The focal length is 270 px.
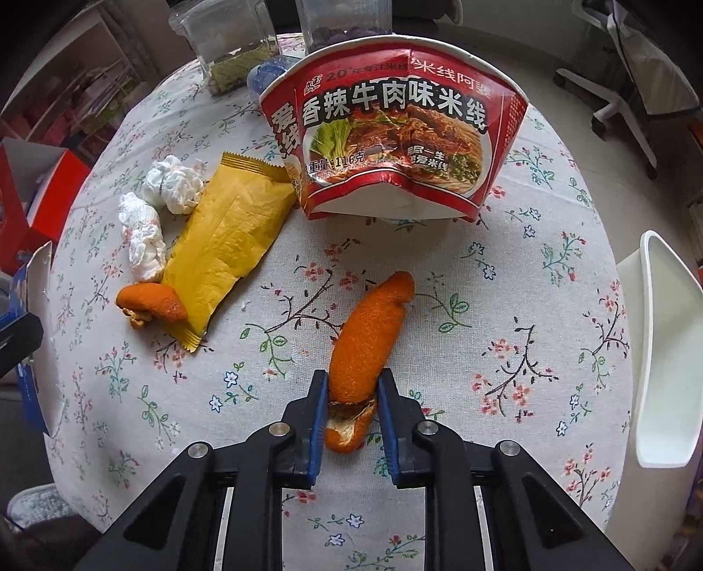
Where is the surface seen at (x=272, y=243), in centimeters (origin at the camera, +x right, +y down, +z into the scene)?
(-4.8, -3.9, 15.3)

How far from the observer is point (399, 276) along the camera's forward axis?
12.8 cm

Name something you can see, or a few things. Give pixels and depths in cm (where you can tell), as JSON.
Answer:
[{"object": "red noodle cup", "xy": [395, 140], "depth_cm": 9.0}, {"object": "white bin", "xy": [668, 351]}, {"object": "long orange peel", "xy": [369, 325], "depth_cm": 11.5}, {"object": "yellow wrapper", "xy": [224, 245], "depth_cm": 14.3}]

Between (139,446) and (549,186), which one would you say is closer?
(139,446)

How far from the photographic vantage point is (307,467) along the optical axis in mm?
66

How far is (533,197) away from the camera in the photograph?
14.8 centimetres

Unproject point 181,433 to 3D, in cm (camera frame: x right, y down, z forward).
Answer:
(-10.6, 7.7, 12.9)

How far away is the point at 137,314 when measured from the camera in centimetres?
13.0

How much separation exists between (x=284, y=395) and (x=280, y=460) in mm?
65

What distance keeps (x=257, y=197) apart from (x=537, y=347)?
189 millimetres

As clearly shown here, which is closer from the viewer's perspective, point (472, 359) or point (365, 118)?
point (365, 118)

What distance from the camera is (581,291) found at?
5.11 inches

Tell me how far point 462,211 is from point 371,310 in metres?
0.057

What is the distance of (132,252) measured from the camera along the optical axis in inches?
5.12

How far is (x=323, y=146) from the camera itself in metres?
0.101

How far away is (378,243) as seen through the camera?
147 mm

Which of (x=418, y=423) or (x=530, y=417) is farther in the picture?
(x=530, y=417)

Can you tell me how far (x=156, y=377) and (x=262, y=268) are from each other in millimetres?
103
